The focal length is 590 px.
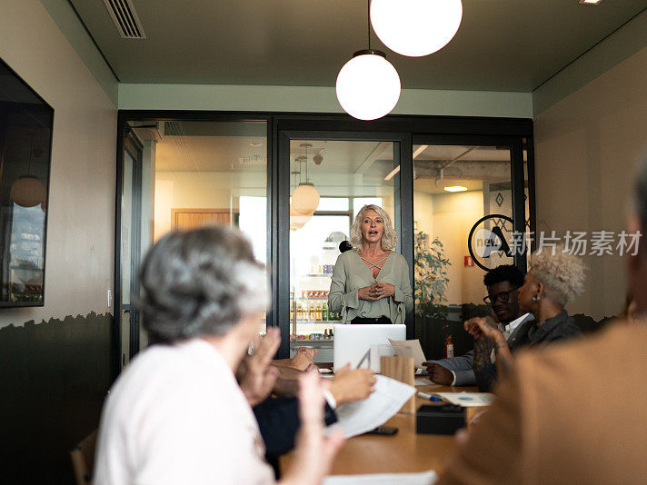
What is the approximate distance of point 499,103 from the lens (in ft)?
16.6

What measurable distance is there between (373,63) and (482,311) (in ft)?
9.09

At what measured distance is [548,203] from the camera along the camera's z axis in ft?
15.9

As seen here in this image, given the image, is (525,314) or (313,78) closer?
(525,314)

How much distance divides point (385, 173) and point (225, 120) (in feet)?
4.53

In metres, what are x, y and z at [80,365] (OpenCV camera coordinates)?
(-1.50, 0.76, 3.63)

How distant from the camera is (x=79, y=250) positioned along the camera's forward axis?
363 cm

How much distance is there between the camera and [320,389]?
3.45ft

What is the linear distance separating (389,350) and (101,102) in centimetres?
282

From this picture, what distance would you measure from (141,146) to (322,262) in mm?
1804

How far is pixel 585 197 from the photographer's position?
14.1ft

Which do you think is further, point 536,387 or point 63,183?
point 63,183

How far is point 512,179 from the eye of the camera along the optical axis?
16.7 ft

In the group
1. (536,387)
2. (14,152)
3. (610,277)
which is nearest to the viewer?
(536,387)

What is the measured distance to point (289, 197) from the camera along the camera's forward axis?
481 cm

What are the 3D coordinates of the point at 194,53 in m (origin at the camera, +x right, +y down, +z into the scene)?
(-0.91, -1.34, 4.19)

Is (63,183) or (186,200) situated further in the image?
(186,200)

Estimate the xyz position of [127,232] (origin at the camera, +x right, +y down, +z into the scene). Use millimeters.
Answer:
(-1601, -85, 4827)

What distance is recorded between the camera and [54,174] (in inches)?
121

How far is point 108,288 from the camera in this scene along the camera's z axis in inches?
174

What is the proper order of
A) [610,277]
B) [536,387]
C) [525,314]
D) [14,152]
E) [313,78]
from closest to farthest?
[536,387] < [14,152] < [525,314] < [610,277] < [313,78]

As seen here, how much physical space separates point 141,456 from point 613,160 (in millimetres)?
3853

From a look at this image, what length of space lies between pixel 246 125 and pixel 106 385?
7.52 ft
